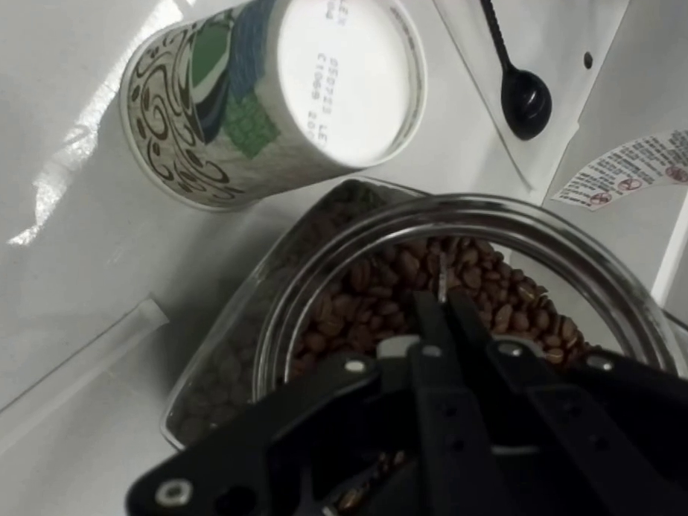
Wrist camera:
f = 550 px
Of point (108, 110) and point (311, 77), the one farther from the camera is point (108, 110).
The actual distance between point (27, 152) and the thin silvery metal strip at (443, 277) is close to 0.175 metres.
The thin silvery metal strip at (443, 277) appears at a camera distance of 0.222 metres.
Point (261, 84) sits 0.169 metres from the camera.
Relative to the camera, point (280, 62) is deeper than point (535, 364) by 0.042 metres.
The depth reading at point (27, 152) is 0.220 metres.
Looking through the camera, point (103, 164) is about 0.237 metres away.
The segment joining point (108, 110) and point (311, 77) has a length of 0.113 metres.
